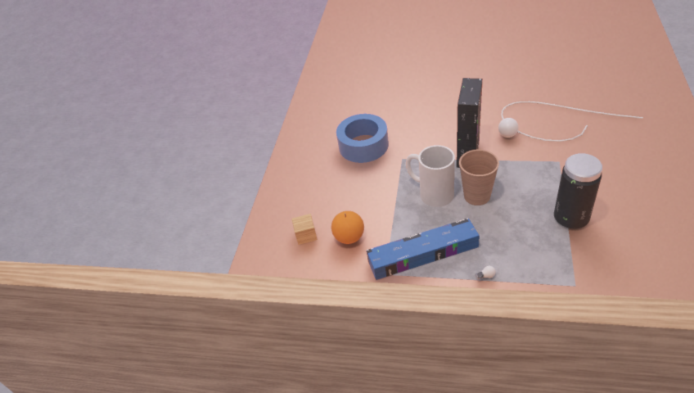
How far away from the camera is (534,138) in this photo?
1.24 m

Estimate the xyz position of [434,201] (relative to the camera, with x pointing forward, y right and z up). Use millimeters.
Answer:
(1124, 174, -11)

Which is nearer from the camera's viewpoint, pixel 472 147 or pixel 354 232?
pixel 354 232

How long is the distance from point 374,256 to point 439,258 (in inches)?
4.76

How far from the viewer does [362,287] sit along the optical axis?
368mm

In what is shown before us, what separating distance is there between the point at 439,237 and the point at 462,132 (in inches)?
9.26

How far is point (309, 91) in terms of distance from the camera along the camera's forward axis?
1470 mm

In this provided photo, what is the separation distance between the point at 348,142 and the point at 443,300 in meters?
0.90

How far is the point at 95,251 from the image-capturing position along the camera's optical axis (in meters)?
2.19

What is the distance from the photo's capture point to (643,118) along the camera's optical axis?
123.8 centimetres

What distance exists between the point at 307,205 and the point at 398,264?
0.871 feet

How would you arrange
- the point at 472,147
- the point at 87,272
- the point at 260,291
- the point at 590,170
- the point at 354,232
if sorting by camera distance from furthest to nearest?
the point at 472,147
the point at 354,232
the point at 590,170
the point at 87,272
the point at 260,291

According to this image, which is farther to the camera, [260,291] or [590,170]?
[590,170]

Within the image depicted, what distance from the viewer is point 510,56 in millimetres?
1463

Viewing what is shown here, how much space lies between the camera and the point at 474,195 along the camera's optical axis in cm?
109.8

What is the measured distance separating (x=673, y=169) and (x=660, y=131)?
117mm

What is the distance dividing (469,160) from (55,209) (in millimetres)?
1962

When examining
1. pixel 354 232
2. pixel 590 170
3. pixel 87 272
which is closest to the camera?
pixel 87 272

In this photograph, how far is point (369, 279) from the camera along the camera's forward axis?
103.2 cm

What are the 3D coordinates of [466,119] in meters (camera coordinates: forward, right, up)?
(1.105, 0.235, 0.150)

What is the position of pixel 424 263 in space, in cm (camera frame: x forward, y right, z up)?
(103.4, 14.2, -12.2)

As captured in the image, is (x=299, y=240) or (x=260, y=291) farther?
(x=299, y=240)

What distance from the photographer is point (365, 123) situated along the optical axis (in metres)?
1.29
